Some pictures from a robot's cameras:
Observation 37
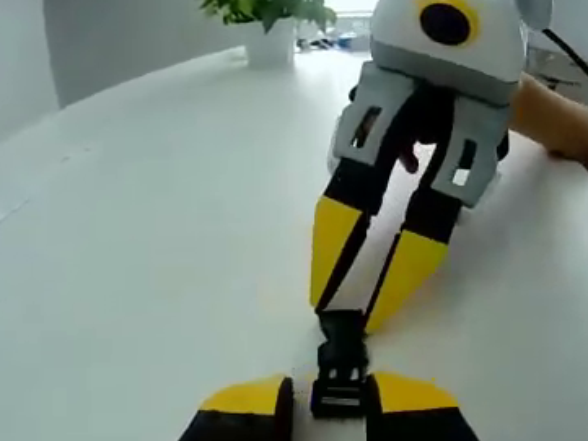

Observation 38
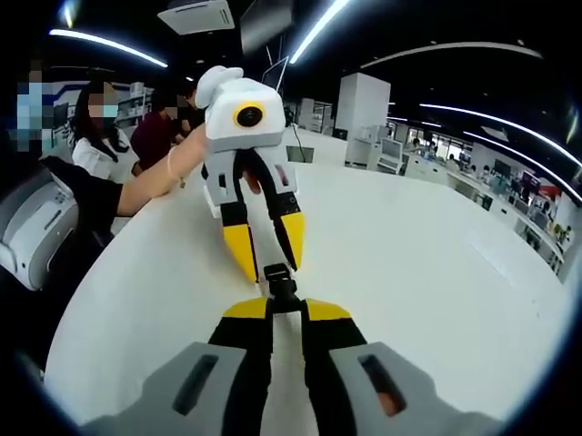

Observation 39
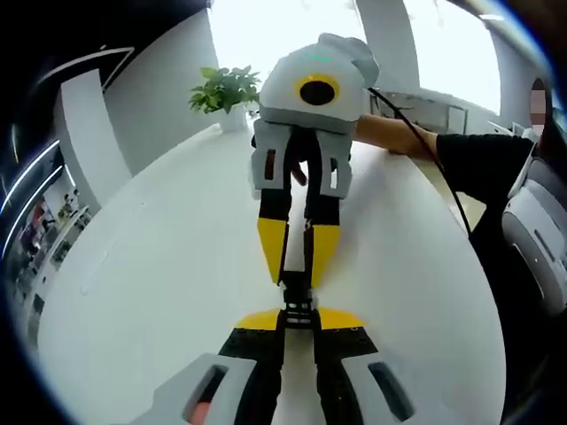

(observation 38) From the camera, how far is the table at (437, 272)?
17.3 centimetres

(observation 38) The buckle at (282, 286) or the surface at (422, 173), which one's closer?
the buckle at (282, 286)

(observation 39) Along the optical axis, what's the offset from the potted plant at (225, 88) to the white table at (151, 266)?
-45.8 centimetres

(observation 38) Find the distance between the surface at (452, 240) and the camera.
24.5 centimetres

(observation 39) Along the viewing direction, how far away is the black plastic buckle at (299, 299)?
12.9 centimetres

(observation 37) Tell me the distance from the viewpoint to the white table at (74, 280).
19.3 centimetres

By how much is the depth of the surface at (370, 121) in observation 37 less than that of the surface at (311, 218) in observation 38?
11.1 centimetres

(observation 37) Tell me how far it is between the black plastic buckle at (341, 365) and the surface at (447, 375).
4.6 centimetres

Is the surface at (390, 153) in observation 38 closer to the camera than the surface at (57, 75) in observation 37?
no

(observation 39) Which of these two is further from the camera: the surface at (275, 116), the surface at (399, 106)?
the surface at (399, 106)

